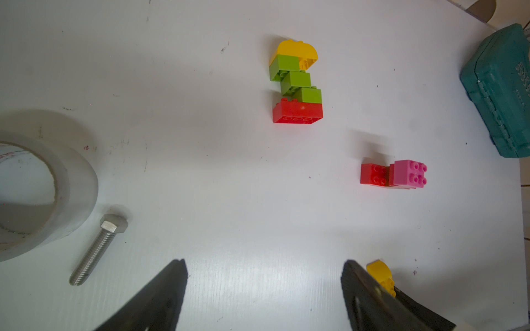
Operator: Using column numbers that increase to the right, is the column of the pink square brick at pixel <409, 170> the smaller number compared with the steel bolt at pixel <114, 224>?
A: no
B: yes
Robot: A
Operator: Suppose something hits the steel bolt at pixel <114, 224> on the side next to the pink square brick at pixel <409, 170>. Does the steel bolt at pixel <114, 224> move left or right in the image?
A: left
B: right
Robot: A
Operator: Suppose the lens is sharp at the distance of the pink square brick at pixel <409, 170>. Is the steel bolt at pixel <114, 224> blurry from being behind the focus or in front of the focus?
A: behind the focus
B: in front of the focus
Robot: B
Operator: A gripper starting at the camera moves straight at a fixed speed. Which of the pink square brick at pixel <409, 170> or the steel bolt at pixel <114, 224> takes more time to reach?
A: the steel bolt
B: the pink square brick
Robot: B
